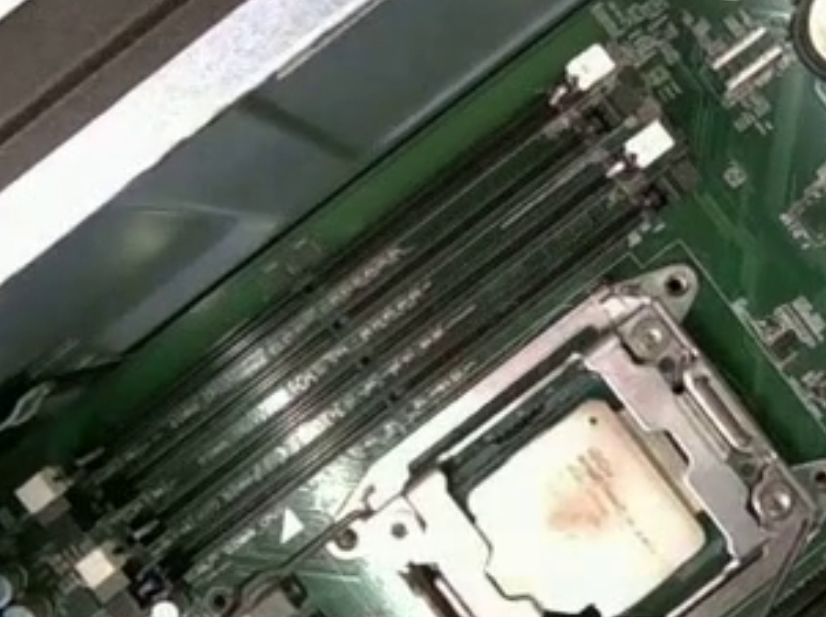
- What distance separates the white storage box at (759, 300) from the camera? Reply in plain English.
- The camera can't see the white storage box from here.
